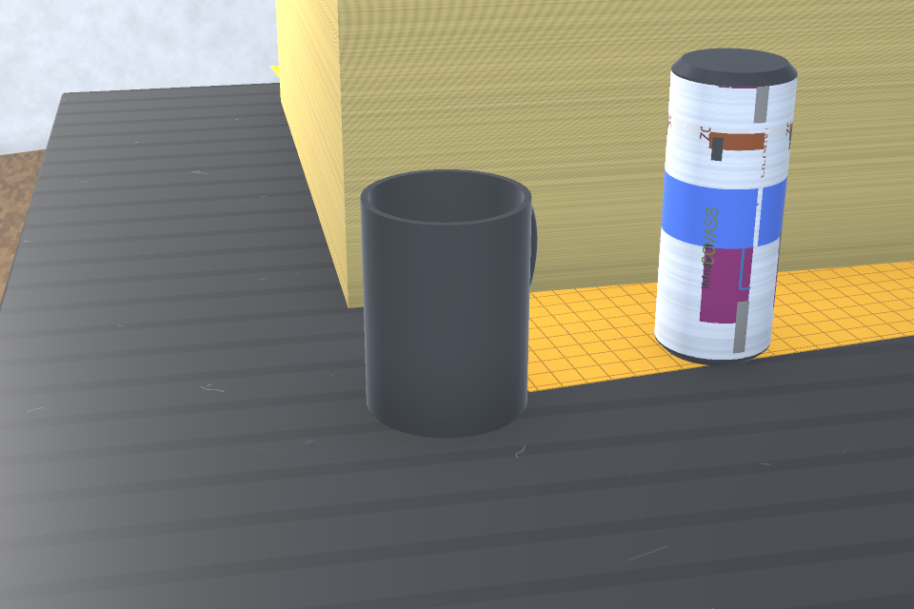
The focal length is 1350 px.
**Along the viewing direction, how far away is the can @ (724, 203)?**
Approximately 22.6in.

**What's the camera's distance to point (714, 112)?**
22.1in, roughly.

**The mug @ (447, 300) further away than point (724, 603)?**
Yes.

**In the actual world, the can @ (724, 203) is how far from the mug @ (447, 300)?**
Straight line: 5.3in.

